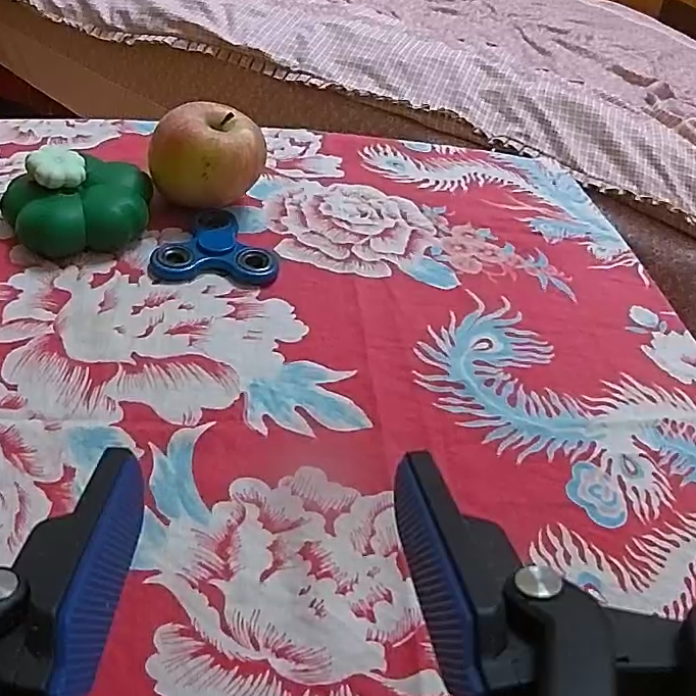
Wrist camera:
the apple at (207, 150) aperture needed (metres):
0.073
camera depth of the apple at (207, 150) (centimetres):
36.6
